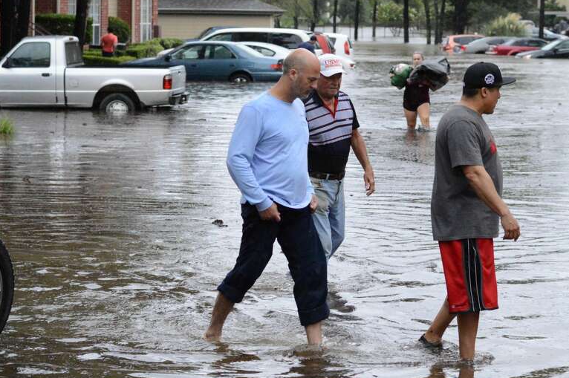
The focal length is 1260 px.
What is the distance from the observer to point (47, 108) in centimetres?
2522

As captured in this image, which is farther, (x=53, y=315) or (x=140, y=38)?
(x=140, y=38)

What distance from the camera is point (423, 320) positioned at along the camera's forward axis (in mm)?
7927

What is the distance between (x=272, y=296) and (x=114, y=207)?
4107 mm

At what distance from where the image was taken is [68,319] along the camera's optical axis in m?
7.73

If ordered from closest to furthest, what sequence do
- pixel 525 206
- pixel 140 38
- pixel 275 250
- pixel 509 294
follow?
pixel 509 294 → pixel 275 250 → pixel 525 206 → pixel 140 38

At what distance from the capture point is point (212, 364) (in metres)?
6.84

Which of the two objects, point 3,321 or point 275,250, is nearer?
point 3,321

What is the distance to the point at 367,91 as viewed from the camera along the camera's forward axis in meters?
33.6

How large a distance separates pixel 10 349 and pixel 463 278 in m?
2.53

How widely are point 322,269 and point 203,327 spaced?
0.97m

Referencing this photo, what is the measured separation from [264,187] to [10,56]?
18.6m

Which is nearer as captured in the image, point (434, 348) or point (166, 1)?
point (434, 348)

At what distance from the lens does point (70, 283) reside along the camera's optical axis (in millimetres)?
8785

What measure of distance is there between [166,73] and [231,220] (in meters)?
13.4

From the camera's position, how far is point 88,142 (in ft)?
62.5

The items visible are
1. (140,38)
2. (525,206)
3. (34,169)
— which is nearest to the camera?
(525,206)

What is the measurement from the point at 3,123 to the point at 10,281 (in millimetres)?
13675

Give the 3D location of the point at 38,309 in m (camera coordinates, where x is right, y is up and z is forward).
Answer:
(-1.55, -0.76, 8.00)

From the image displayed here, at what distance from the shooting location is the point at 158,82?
24.7m

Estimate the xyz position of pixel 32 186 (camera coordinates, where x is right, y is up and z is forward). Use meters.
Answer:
(-2.75, 0.02, 13.88)

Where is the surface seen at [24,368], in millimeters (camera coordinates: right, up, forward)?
(-1352, -935, 6621)

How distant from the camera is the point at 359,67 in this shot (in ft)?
162
